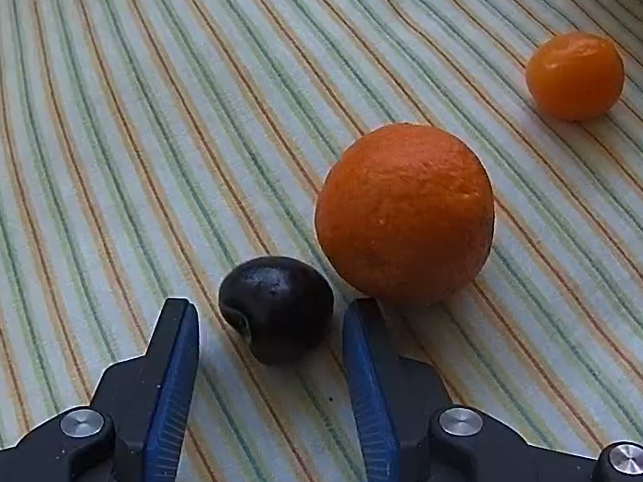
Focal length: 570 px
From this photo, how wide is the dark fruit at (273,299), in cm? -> 2.1 centimeters
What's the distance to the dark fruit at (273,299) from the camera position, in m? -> 0.112 meters
